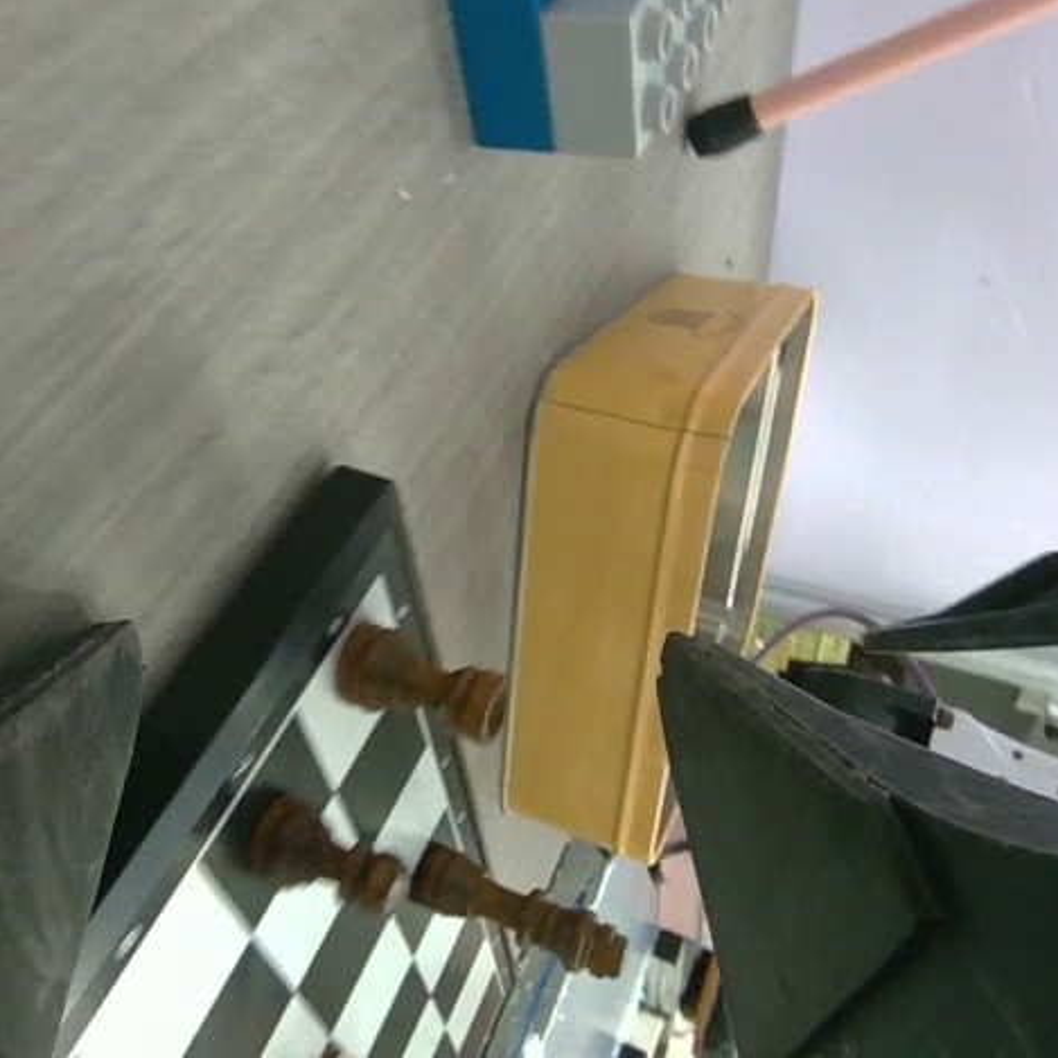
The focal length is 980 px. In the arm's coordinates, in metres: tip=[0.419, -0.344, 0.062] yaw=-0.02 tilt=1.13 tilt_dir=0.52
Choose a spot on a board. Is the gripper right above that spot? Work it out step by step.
Board: at (235, 966)
Spot straight below the gripper: (192, 584)
Gap right in the image ≈ -0.011 m, ignoring height (the point only appears right of the landing spot because of the viewpoint)
Gap up in the image ≈ -0.070 m
Image right, in the arm's axes = (cos(yaw), sin(yaw)) = (cos(-0.02), sin(-0.02)) = (1.000, -0.020)
Image up, in the arm's axes = (-sin(yaw), cos(yaw)) = (0.020, 1.000)
Move = gap right * image right + gap up * image up = -0.011 * (1.000, -0.020) + (-0.070) * (0.020, 1.000) = (-0.012, -0.070) m
New position = tip + move = (0.419, -0.344) + (-0.012, -0.070) = (0.407, -0.414) m
Distance to move = sqrt((-0.012)^2 + (-0.070)^2) = 0.071 m
Lined up (within 0.02 m)? 0.071 >= 0.02, so no
